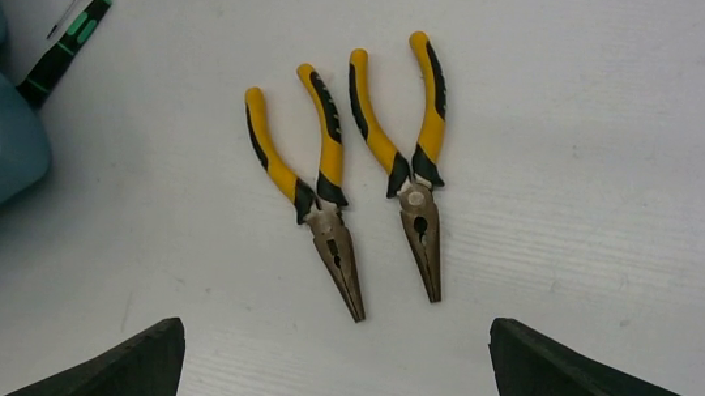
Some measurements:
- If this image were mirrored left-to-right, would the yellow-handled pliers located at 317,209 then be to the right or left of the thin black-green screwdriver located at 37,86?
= left
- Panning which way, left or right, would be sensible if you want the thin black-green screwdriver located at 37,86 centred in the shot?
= left
